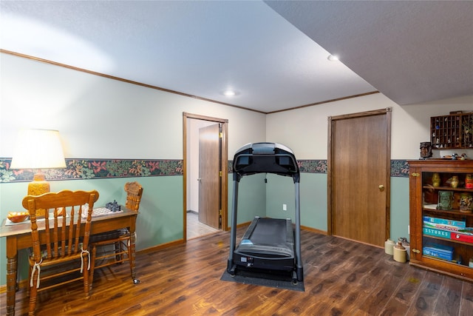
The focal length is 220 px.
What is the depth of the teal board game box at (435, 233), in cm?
267.0
